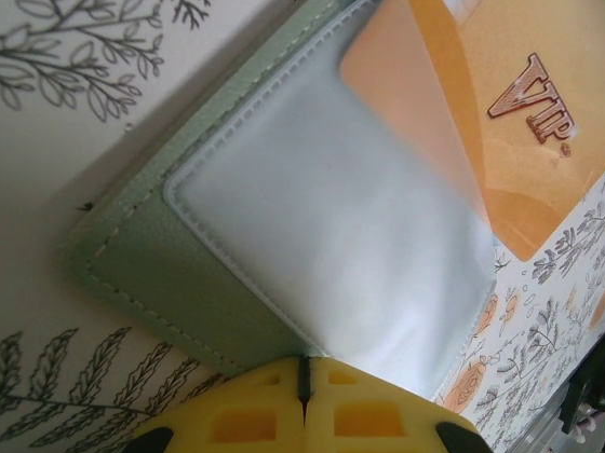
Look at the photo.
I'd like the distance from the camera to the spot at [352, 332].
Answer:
100 mm
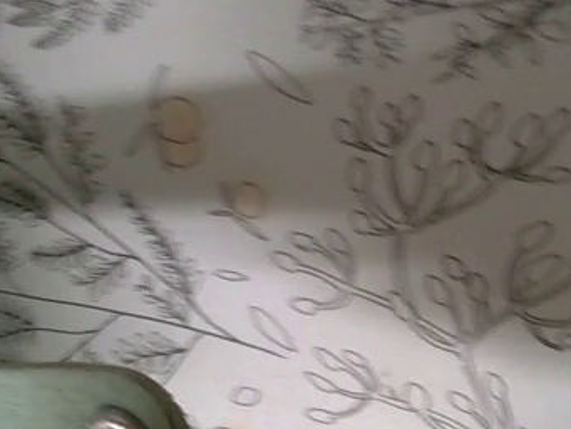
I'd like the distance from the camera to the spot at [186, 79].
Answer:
122 mm
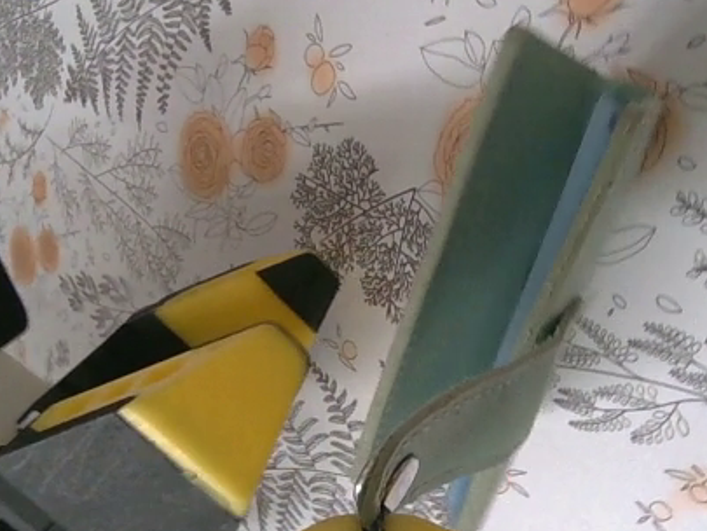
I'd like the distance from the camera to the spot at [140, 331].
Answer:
236 mm
